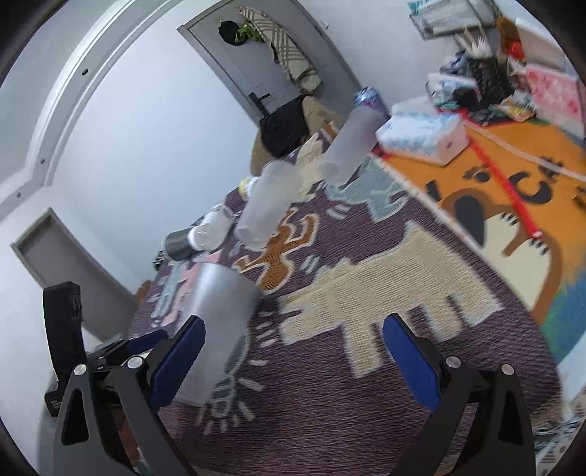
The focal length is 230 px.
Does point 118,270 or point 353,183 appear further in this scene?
point 118,270

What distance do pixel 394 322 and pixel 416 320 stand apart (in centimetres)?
6.5

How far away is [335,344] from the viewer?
17.6 cm

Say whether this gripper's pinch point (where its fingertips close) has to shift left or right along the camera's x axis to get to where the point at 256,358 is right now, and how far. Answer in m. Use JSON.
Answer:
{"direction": "left", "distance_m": 0.038}

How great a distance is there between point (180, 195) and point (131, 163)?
2.017 ft

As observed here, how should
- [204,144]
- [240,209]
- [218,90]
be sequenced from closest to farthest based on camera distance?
[240,209], [218,90], [204,144]

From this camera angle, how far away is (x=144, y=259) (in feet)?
7.223

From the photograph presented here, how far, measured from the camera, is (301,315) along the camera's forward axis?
220mm

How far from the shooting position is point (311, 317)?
0.211 metres

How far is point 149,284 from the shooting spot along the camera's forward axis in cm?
241.5

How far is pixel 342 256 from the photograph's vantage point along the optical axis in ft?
0.807

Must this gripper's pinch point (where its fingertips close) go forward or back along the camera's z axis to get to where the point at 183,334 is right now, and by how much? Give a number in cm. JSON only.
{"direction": "back", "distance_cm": 3.9}

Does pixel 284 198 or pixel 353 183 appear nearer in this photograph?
pixel 353 183

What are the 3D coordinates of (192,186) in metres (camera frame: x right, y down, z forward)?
(-0.896, -0.573, 1.806)

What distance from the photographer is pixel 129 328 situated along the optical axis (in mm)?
2137

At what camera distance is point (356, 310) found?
0.614 ft

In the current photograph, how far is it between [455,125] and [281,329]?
1.182 feet

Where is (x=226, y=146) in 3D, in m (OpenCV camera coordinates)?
(-0.538, -0.852, 1.645)

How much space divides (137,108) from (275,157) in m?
1.478

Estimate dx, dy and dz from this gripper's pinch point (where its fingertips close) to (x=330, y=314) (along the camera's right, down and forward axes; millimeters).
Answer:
(33, 22, 71)

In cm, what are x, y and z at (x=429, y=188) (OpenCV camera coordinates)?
(17.7, -8.0, 24.4)

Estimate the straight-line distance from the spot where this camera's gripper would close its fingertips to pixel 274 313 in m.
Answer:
0.123

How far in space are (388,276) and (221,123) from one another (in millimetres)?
1813

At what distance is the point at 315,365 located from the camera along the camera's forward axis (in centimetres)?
17.1

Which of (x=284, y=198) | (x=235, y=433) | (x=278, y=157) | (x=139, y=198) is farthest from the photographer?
(x=139, y=198)

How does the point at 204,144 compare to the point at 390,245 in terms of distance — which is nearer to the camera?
the point at 390,245

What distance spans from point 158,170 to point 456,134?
2111 mm
